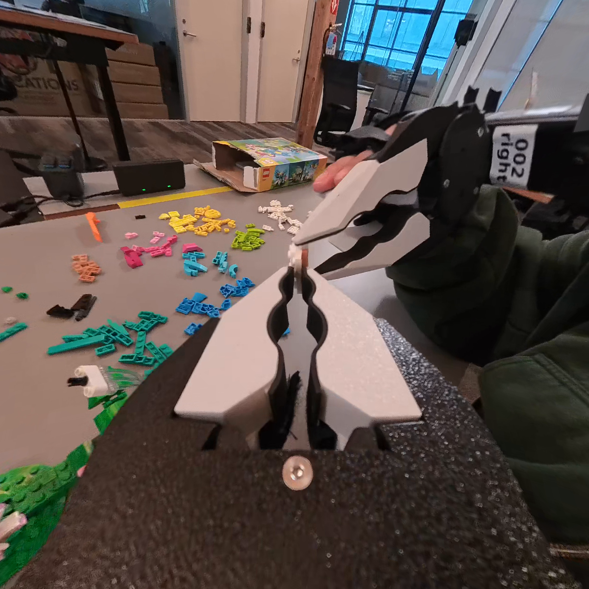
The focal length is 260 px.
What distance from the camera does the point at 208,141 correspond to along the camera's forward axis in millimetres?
3102

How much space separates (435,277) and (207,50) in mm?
4581

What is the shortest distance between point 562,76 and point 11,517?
733.1 centimetres

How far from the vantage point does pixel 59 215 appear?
42.3cm

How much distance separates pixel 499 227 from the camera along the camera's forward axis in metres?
0.260

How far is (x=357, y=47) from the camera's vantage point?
5003 mm

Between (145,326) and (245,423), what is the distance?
27.2 cm

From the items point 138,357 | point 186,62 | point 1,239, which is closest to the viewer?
point 138,357

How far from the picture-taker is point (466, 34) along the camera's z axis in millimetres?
4042

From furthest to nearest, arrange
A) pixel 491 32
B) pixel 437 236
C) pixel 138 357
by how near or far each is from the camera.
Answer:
pixel 491 32 > pixel 138 357 > pixel 437 236

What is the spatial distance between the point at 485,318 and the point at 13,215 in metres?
0.698

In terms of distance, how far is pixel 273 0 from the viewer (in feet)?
11.567

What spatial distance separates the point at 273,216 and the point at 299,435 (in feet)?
1.397

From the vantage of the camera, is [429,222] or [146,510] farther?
[429,222]

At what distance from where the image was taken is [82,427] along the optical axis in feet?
0.707

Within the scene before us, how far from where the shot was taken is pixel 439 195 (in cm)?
17.7

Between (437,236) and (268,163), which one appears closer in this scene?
(437,236)

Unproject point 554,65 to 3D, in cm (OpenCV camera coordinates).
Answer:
(444.1, -389.9, 434.7)

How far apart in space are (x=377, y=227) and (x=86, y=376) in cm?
21.8

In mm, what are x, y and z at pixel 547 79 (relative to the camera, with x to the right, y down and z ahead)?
(4421, -3738, 4453)

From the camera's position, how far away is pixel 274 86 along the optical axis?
4237 millimetres

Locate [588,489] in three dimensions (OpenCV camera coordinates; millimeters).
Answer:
(162, 107, 140)

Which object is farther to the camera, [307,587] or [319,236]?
[319,236]
